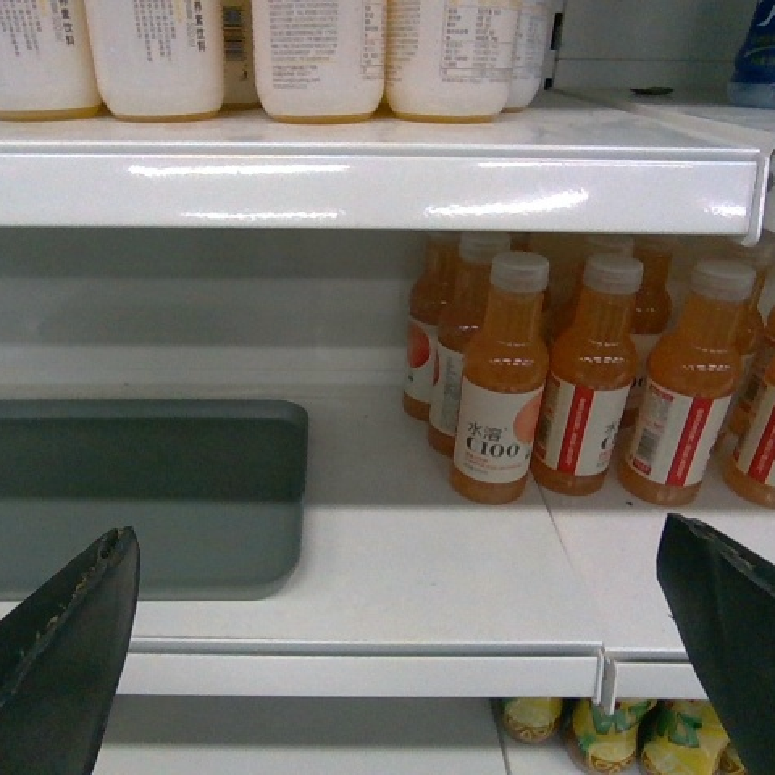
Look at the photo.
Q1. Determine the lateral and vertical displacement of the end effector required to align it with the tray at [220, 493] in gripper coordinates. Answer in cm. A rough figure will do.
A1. left by 11 cm and down by 26 cm

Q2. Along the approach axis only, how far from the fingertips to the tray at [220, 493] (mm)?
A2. 338 mm

